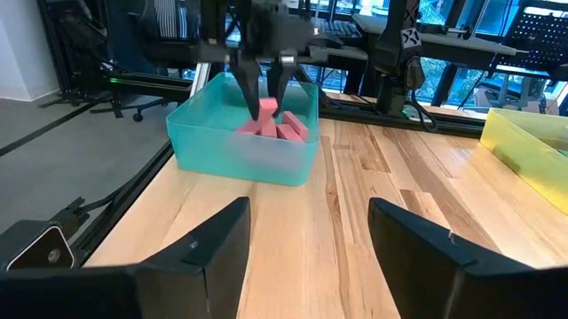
Query: What depth would a depth sensor at the camera report for the teal tray at pixel (216, 151)? Answer in centimetres. Use a full sentence.
Result: The depth of the teal tray at pixel (216, 151) is 34.8 centimeters.
Query: By how much, and which way, is the pink block at pixel (290, 120) off to the side of the gripper? Answer in centimetres. Use a full sentence.
Result: With respect to the gripper tips, the lateral displacement of the pink block at pixel (290, 120) is 1.0 centimeters left.
Query: Would the gripper still be short of the pink block at pixel (290, 120) after advancing 61 centimeters in the direction it points? Answer yes or no.
Result: No
Query: The teal tray at pixel (216, 151) is on the left or the right of the end effector? Use a full sentence.
Result: Compared with the jaws, the teal tray at pixel (216, 151) is off to the left.
